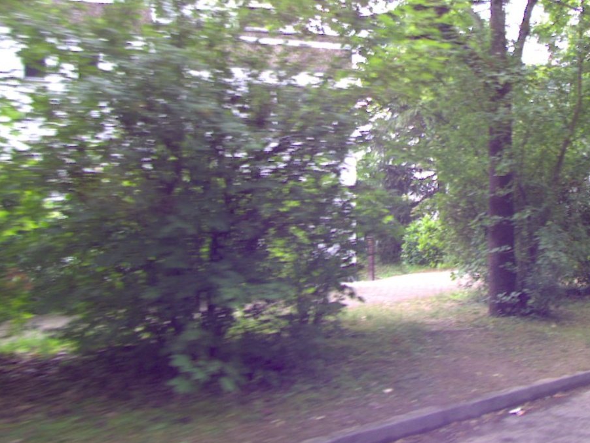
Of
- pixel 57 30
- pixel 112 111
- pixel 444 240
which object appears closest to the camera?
pixel 57 30

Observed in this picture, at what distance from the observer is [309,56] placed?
5.02 meters

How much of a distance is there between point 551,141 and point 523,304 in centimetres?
200

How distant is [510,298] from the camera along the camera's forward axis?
761cm

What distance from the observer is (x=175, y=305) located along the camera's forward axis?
5.58 m

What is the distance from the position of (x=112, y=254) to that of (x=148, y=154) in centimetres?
74

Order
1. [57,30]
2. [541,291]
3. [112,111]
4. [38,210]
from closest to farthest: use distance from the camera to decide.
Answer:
1. [57,30]
2. [112,111]
3. [38,210]
4. [541,291]

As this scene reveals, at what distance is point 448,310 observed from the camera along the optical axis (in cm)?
852

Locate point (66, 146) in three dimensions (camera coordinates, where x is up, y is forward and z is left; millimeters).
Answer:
(570, 5308, 1780)

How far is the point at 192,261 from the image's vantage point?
5.39 m

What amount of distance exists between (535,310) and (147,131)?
5458mm

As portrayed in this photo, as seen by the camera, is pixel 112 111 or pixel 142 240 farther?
pixel 112 111

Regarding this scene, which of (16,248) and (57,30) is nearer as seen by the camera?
(57,30)

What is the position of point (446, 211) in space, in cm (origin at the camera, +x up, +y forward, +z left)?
(15, 1016, -242)

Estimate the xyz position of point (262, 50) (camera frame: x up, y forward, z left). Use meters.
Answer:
(1.39, 5.52, 0.26)

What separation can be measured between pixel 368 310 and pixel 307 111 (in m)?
4.28

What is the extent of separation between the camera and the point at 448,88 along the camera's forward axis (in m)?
8.12

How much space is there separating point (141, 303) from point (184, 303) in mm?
531

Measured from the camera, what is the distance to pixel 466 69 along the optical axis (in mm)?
7034

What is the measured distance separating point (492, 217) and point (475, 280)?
2078 mm

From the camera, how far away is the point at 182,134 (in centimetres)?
409

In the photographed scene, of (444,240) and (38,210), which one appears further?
(444,240)

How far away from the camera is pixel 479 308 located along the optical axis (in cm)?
825
